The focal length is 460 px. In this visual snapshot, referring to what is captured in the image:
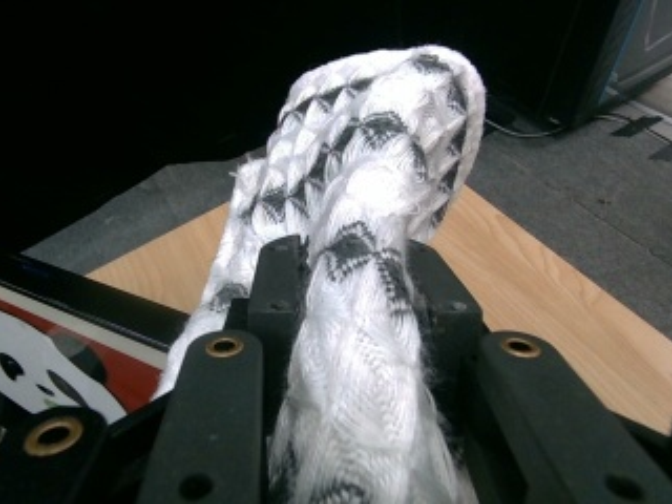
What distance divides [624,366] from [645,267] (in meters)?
0.968

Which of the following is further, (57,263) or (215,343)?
(57,263)

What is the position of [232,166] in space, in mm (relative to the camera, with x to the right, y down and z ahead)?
(-316, -257, 1360)

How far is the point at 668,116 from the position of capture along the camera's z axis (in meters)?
1.525

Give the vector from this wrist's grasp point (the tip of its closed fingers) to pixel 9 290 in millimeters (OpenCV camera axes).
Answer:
(-103, 3, 22)

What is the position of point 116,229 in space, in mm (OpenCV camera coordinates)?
(-621, -62, 1245)

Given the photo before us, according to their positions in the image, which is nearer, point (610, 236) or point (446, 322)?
point (446, 322)

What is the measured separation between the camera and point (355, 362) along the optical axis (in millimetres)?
70

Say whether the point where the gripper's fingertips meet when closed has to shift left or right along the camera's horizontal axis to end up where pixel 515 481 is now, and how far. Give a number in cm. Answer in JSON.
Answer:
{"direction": "right", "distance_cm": 2.2}

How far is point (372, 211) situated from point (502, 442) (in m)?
0.043

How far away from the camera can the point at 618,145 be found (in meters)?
1.461

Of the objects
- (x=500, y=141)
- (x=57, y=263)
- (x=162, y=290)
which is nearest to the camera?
(x=162, y=290)

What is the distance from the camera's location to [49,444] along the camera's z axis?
54 mm

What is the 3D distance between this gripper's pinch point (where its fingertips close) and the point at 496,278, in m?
0.371

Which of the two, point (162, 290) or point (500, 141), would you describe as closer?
point (162, 290)

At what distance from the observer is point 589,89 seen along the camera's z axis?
4.393 feet

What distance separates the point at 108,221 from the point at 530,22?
1289 mm

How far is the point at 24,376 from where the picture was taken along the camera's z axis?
0.160 m

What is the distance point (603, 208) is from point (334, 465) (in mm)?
1465

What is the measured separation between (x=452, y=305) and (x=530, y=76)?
1.516 m

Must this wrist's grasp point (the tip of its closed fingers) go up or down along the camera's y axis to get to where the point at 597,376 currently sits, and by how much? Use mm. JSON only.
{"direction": "down", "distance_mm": 93}

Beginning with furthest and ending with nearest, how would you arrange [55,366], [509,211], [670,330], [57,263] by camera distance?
[509,211]
[57,263]
[670,330]
[55,366]

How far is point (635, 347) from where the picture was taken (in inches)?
15.59

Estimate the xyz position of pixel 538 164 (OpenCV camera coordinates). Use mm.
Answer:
(620, -268, 1441)

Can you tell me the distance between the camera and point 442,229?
0.494 meters

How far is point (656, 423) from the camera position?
1.176 ft
